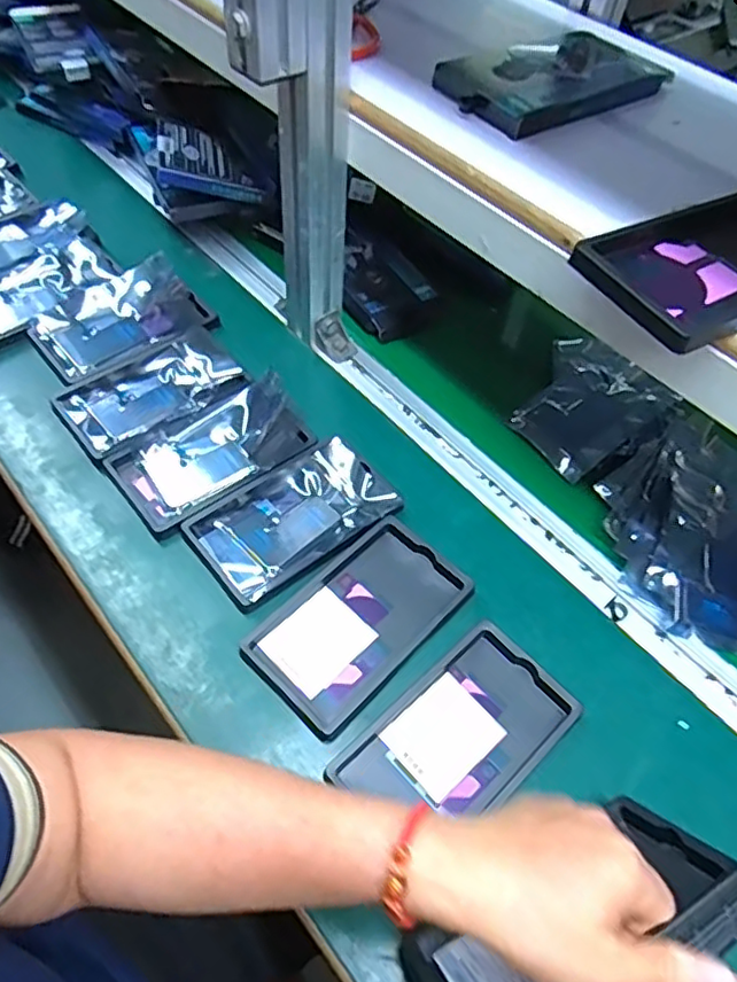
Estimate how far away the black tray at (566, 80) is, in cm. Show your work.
Edge pixels: (460, 111), (661, 66)
True span: about 16.4 cm
Span in pixels = sqrt((661 - 460)^2 + (111 - 66)^2) = 206 px
Focal length: about 670 px
Depth = focal length * true span / span in pixels = 670 * 16.4 / 206 = 53.3 cm
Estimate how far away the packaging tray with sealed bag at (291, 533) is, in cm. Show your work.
Edge pixels: (211, 571), (369, 466)
True span: about 15.5 cm
Span in pixels = sqrt((369 - 211)^2 + (571 - 466)^2) = 190 px
Depth = focal length * true span / span in pixels = 670 * 15.5 / 190 = 54.7 cm
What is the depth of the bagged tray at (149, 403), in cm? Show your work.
Edge pixels: (72, 434), (226, 352)
True span: about 16.0 cm
Span in pixels = sqrt((226 - 72)^2 + (434 - 352)^2) = 174 px
Depth = focal length * true span / span in pixels = 670 * 16.0 / 174 = 61.6 cm
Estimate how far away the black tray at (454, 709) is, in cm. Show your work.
Edge pixels: (345, 789), (507, 637)
True span: about 15.0 cm
Span in pixels = sqrt((507 - 345)^2 + (789 - 637)^2) = 222 px
Depth = focal length * true span / span in pixels = 670 * 15.0 / 222 = 45.3 cm
